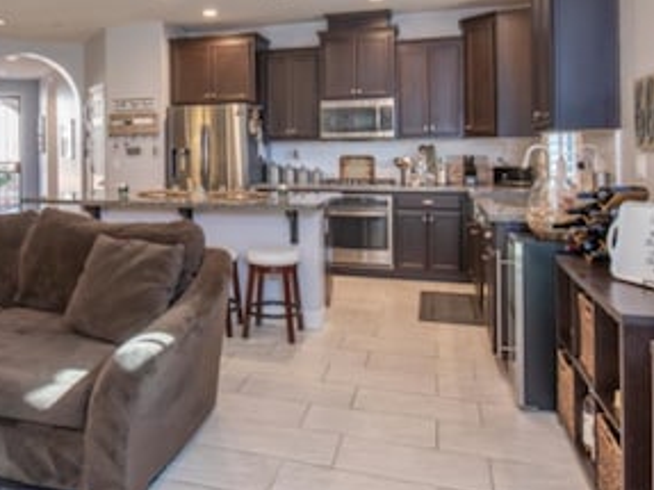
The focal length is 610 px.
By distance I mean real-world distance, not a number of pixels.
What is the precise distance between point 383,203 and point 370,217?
0.62ft

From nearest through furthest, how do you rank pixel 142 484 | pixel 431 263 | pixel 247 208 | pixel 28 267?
pixel 142 484, pixel 28 267, pixel 247 208, pixel 431 263

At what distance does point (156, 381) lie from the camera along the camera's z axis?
2225mm

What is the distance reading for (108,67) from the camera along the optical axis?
20.8 ft

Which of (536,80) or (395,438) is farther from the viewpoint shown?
(536,80)

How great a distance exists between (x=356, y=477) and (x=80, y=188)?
7.77 m

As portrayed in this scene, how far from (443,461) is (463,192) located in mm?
3650

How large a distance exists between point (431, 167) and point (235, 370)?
370 cm

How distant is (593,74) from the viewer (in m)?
3.44

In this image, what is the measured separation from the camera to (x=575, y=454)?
295cm

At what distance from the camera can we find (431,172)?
6.65 metres

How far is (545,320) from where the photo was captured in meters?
3.32

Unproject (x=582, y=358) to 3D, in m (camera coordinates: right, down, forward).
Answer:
(0.97, 0.42, 2.79)

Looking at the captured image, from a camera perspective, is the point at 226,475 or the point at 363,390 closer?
the point at 226,475

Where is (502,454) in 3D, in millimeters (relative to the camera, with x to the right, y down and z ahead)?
(683, 838, 2933)

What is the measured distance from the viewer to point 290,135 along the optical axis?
6607 millimetres

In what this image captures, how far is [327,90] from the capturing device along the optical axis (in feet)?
20.9

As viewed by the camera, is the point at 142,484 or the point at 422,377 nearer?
the point at 142,484

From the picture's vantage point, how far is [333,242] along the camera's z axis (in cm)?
643

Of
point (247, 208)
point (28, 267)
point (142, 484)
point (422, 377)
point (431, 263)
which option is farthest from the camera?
point (431, 263)

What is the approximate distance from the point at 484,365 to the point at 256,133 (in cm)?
343

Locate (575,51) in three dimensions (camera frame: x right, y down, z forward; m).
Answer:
(1.26, -1.04, 3.42)

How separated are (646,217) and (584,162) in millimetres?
1642
